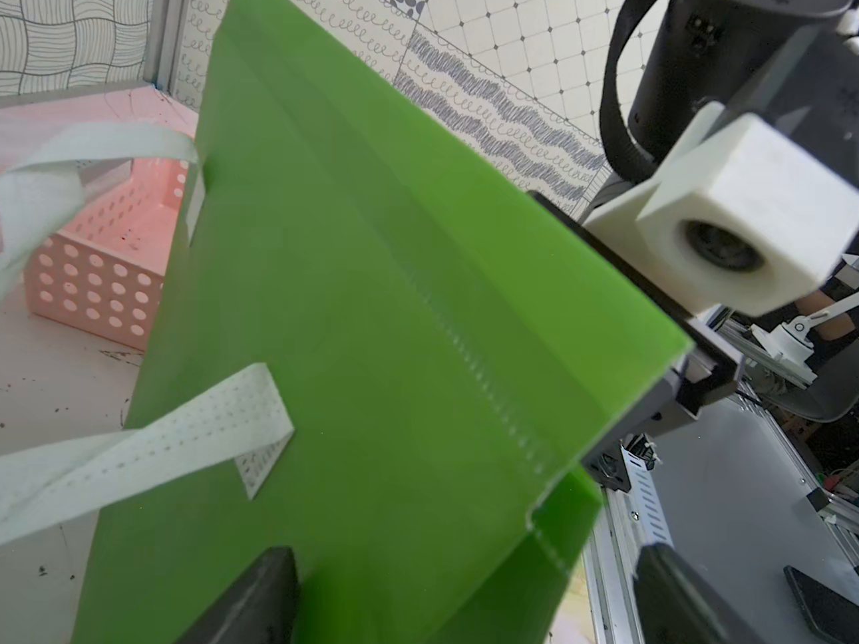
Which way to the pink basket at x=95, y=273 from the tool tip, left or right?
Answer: left
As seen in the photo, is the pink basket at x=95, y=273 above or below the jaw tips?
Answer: above
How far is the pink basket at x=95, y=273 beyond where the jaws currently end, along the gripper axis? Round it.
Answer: 22 cm
